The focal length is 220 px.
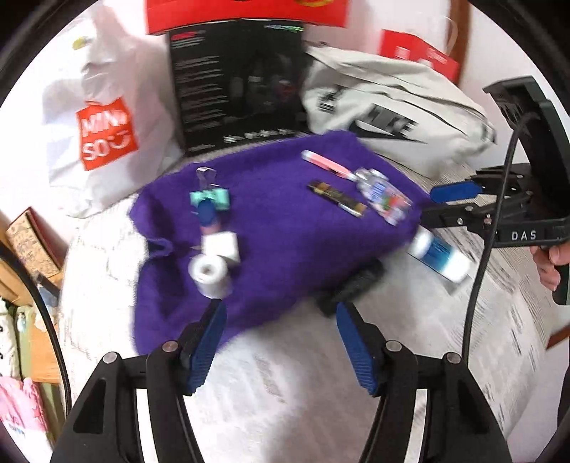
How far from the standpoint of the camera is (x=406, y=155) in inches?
12.69

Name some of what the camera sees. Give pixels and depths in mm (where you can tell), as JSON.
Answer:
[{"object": "purple cloth", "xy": [285, 228], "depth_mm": 242}, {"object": "brown bar", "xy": [338, 198], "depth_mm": 261}, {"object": "white shopping bag", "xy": [100, 118]}, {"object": "white cube", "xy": [223, 246], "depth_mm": 195}, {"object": "white tape roll", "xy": [210, 274], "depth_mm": 176}, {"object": "small clear bottle", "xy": [383, 196]}]

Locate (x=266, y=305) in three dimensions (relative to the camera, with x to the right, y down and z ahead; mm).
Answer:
(-11, 44, 161)

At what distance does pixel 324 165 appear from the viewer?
30.6 centimetres

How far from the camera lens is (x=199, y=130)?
1.010ft

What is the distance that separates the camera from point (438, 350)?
160 mm

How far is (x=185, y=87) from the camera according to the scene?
0.24 m

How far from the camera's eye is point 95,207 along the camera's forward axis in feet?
0.82

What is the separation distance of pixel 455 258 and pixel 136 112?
41.0cm

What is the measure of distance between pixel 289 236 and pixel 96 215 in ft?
1.04

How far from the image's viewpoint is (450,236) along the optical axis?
0.25m

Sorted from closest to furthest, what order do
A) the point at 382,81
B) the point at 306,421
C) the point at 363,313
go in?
the point at 306,421 < the point at 363,313 < the point at 382,81

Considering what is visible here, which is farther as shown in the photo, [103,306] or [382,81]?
[382,81]

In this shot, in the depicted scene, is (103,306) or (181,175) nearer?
(103,306)

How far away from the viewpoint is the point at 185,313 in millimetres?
158

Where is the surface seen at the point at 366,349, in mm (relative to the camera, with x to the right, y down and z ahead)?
(33, 39, 74)

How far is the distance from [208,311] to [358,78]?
0.41 metres

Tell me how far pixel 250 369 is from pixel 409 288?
0.18 m
